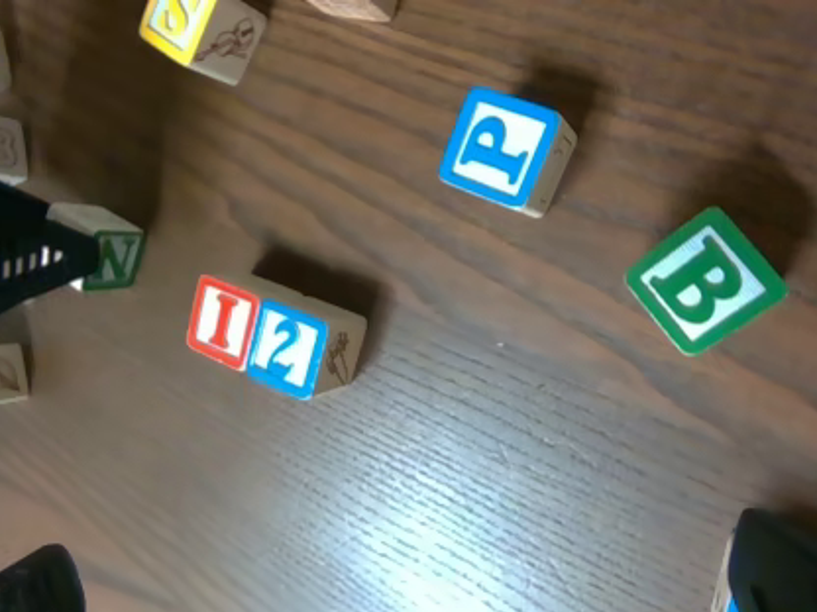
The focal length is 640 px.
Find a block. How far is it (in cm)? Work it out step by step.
Pixel: (704, 283)
Edge pixels: (668, 238), (739, 326)
Span in pixels = √((739 - 668)² + (326 - 238)²) = 113 px
True span ≈ 3.0 cm
Distance = focal length × true span / span in pixels = 640 × 3.0 / 113 = 17.0 cm
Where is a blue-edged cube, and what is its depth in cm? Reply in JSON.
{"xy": [513, 144], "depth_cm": 18.7}
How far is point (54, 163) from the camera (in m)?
0.314
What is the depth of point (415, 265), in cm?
23.6
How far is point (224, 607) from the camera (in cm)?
29.6
